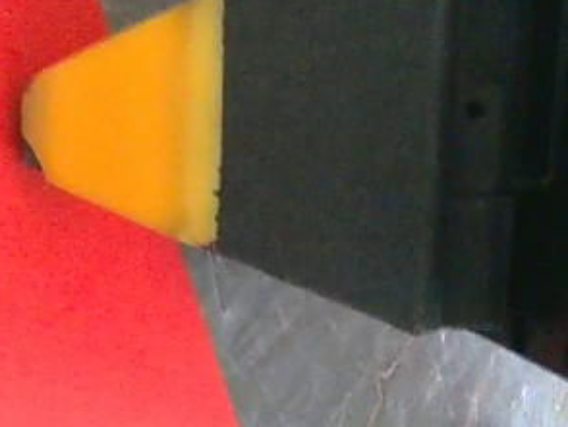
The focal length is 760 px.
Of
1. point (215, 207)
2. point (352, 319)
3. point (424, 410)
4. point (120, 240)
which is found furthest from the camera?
point (424, 410)

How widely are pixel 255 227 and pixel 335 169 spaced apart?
0.013m

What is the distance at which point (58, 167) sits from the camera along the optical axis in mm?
116

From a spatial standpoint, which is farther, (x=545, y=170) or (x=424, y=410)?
(x=424, y=410)

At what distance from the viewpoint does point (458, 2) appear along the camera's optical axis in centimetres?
11.0

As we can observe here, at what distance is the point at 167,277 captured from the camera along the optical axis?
154 millimetres

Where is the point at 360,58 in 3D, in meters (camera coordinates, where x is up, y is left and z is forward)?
(0.020, -0.010, 0.106)

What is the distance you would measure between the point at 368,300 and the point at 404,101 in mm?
27

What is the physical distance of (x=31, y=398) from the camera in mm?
125

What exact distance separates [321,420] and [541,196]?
0.110 metres

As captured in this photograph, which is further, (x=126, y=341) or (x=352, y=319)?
(x=352, y=319)

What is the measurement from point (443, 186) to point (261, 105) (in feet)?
0.093

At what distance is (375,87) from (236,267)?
7.7cm

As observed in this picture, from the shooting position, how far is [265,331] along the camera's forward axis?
18.4 centimetres

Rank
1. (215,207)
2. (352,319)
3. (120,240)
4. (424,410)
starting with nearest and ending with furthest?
(215,207) → (120,240) → (352,319) → (424,410)

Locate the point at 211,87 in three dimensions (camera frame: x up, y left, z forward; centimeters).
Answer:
(1.7, 1.0, 10.4)

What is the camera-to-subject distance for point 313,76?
10.5 cm

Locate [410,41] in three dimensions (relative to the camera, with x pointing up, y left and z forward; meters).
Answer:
(0.022, -0.016, 0.106)

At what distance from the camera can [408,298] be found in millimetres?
109

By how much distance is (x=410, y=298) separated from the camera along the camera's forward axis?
10.9 cm

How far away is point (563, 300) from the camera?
0.363ft

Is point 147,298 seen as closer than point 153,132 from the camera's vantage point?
No
